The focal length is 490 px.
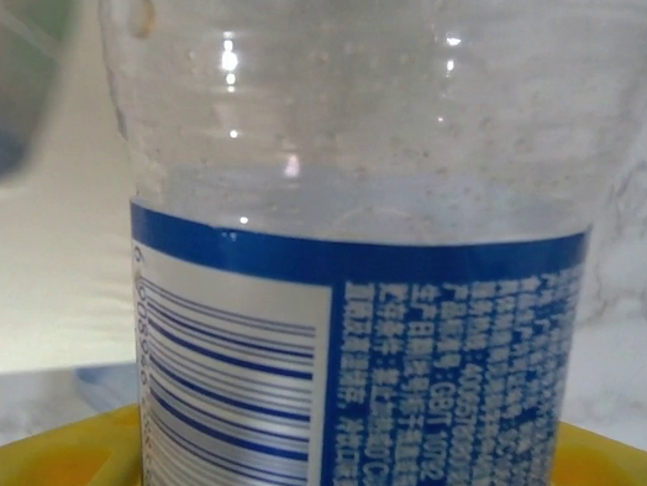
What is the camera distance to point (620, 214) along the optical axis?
0.985 ft

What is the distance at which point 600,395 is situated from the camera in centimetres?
28.4

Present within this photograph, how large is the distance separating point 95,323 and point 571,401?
0.268 m

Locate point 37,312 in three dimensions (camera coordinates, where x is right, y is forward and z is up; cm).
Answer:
(-11.5, 19.3, -2.8)

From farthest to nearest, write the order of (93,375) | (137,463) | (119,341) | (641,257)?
(93,375)
(641,257)
(119,341)
(137,463)

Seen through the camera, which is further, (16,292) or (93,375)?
(93,375)

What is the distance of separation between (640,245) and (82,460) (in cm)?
31.8

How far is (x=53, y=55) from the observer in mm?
156

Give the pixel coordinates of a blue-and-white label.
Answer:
(442, 406)

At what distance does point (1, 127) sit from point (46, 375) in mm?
408

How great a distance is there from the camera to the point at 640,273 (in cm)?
28.9

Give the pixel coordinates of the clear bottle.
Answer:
(356, 183)

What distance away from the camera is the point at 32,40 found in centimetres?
14.8

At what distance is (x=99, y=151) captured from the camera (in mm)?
178

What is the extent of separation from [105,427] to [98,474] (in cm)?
1.2

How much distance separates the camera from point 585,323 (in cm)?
29.5

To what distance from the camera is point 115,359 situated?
28.5 cm

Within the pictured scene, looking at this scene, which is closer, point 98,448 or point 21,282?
point 98,448

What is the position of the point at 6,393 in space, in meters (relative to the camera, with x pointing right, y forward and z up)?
(-0.324, 0.490, -0.154)
